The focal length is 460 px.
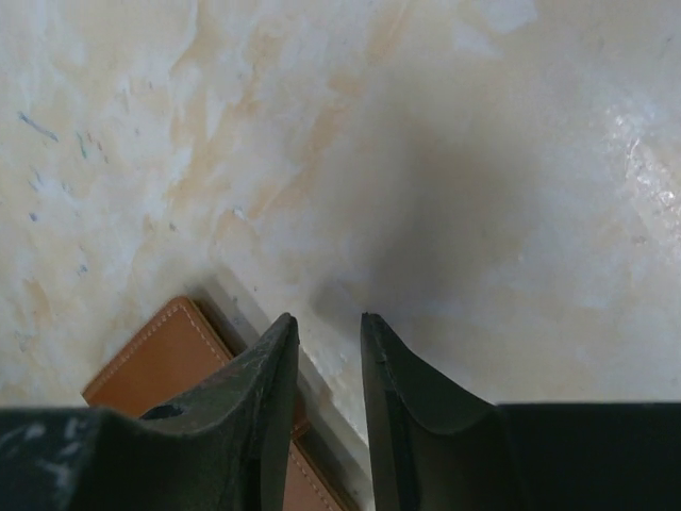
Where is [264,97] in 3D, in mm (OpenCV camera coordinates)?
(-26, -53, 155)

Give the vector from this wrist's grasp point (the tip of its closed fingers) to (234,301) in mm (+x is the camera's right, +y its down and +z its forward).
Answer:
(-37, -4, 23)

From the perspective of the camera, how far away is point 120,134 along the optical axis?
0.179 meters

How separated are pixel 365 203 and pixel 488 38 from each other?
0.059 metres

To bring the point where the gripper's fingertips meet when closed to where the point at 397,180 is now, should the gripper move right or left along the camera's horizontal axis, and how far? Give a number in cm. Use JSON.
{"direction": "right", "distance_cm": 2.0}

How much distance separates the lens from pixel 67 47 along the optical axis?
182 millimetres

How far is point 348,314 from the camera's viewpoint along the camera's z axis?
0.156 m

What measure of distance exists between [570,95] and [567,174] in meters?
0.021

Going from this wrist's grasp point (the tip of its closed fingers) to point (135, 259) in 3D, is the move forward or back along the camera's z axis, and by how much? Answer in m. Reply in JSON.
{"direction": "forward", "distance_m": 0.037}

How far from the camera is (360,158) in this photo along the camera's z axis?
146 millimetres

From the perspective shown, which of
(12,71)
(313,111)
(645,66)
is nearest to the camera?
(645,66)

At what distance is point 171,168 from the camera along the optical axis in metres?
0.172

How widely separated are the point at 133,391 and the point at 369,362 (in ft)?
0.347

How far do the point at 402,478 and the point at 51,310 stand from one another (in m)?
0.202

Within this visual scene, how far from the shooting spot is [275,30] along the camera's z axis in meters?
0.150

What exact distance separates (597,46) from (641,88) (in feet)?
0.052

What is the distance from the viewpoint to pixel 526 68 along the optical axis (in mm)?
126

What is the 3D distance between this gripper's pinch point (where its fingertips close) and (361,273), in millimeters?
19

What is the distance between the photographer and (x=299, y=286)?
0.528ft

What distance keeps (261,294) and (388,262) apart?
49 mm

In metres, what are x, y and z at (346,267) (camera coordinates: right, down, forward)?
(0.002, 0.004, 0.154)

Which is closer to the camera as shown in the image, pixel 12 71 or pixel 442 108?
pixel 442 108

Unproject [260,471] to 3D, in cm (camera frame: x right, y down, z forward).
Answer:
(-1.4, 3.7, 7.8)

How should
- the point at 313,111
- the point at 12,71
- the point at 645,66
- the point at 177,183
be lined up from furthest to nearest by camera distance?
the point at 12,71
the point at 177,183
the point at 313,111
the point at 645,66

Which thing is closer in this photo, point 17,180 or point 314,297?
point 314,297

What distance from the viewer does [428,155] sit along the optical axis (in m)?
0.139
